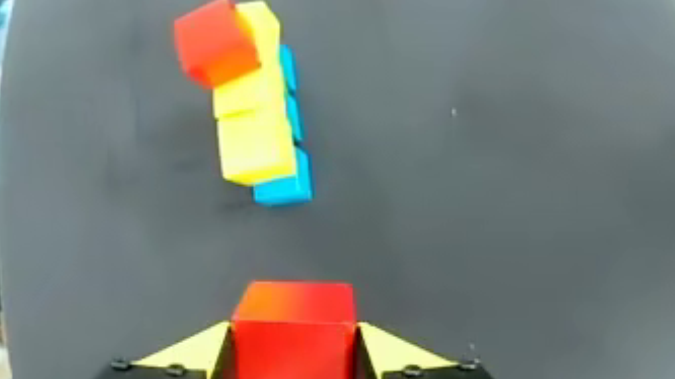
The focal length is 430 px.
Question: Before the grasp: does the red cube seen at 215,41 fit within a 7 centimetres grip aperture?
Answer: yes

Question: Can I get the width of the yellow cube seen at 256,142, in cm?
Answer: about 3.6 centimetres

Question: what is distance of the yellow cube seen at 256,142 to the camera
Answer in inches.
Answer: about 8.2 inches

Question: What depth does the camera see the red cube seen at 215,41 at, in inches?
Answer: about 7.4 inches

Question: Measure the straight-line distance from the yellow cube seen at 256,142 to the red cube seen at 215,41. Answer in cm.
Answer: about 5.3 centimetres

